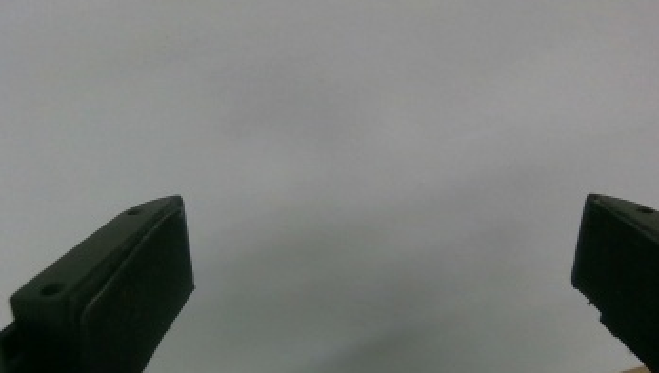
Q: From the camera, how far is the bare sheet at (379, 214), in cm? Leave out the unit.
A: 16.2
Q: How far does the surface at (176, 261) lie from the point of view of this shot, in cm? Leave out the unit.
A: 8.7
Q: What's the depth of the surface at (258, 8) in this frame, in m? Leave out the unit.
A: 0.154
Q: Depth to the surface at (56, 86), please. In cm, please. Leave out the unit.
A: 15.2
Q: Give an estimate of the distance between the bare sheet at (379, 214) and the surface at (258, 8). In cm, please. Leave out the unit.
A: 9.0
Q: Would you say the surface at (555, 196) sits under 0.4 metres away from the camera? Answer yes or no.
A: Yes.
